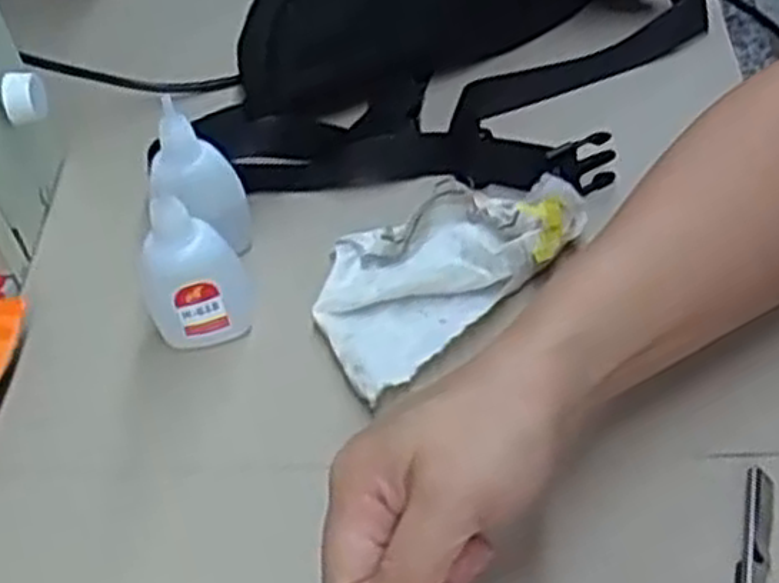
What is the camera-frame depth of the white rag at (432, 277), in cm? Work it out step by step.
Opposite edges: (338, 365), (560, 179)
Physical size parallel to the image plane ≈ 13.8 cm
Apparent size = √((560 − 338)² + (365 − 179)²) = 290 px
Focal length ≈ 1010 px
Distance = focal length × physical size / apparent size = 1010 × 13.8 / 290 = 48.1 cm
